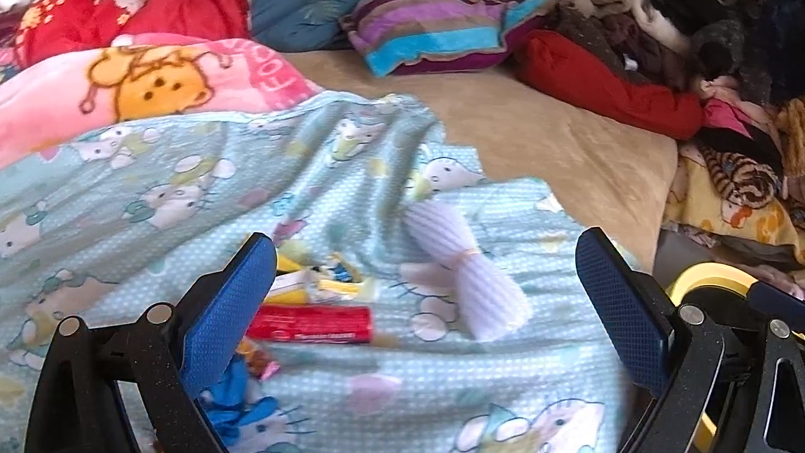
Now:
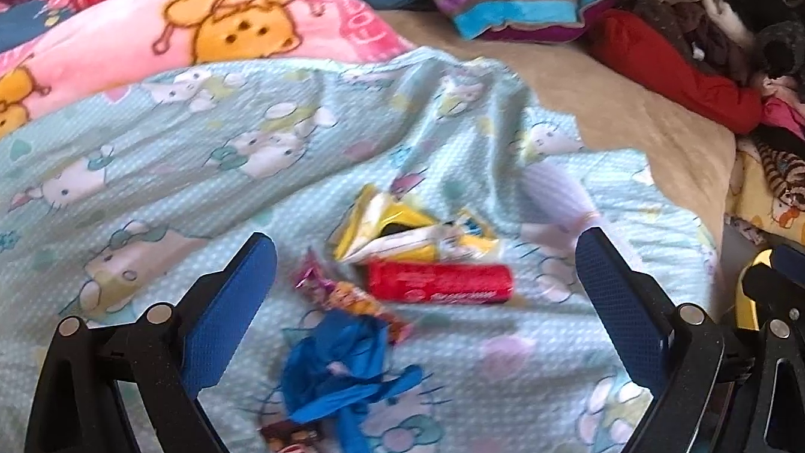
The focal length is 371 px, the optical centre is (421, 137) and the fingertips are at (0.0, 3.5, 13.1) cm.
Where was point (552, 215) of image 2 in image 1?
[432, 253]
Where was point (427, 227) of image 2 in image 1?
[296, 272]
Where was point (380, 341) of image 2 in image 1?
[235, 374]
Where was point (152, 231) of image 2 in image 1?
[76, 277]
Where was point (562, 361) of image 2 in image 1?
[433, 399]
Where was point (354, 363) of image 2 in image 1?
[215, 391]
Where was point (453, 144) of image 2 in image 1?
[340, 189]
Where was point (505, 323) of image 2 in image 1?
[368, 362]
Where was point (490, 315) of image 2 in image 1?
[354, 354]
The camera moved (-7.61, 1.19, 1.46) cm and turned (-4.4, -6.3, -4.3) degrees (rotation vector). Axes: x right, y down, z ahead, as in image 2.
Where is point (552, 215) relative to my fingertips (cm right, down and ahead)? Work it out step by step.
In image 1: (432, 253)
Lens distortion: too large to triangulate
Depth: about 30.1 cm
Right of the camera: about 11.4 cm
Down from the camera: about 6.7 cm
From the fingertips = (right, down, depth) - fingertips = (11.4, 6.7, 30.1) - (0.0, 3.5, 13.1) = (11.4, 3.2, 17.0) cm
Is that point where the fingertips would close? no
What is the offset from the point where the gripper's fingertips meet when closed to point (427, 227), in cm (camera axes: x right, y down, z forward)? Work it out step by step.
In image 1: (296, 272)
Lens distortion: too large to triangulate
Depth: about 25.3 cm
Right of the camera: about 0.4 cm
Down from the camera: about 6.3 cm
From the fingertips = (right, down, depth) - fingertips = (0.4, 6.3, 25.3) - (0.0, 3.5, 13.1) = (0.4, 2.8, 12.2) cm
Is that point where the fingertips would close? no
